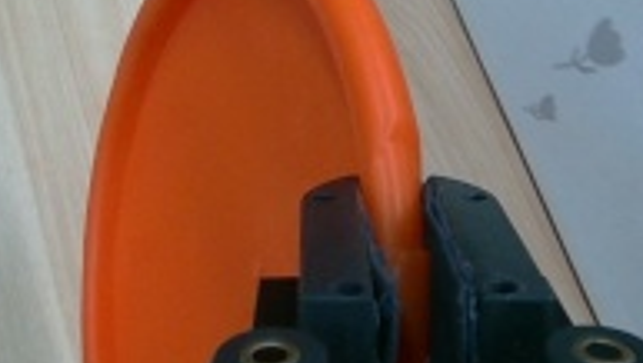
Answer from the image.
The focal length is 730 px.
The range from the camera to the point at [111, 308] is 0.229m.
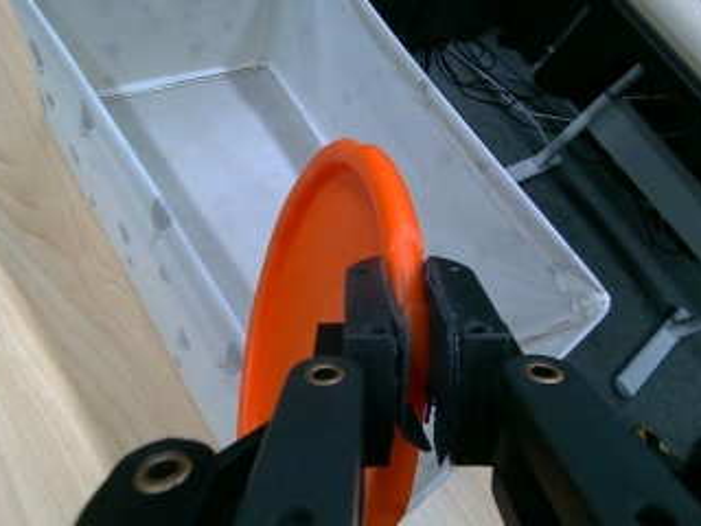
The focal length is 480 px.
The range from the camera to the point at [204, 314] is 0.279m.
